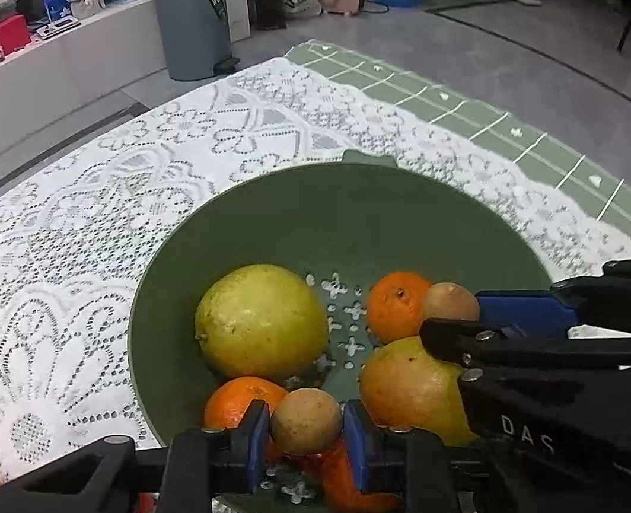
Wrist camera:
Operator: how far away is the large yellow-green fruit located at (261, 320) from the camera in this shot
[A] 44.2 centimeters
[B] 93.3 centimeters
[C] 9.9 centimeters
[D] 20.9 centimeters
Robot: D
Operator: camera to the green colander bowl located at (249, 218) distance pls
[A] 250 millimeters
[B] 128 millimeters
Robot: A
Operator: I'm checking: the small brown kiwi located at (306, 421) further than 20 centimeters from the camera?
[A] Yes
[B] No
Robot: B
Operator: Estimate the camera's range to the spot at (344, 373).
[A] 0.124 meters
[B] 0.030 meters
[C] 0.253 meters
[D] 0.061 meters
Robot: C
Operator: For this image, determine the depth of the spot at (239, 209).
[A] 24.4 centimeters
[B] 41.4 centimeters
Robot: A
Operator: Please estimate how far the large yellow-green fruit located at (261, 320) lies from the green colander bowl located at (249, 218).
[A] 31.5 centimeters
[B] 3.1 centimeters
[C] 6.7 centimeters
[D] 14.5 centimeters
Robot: C
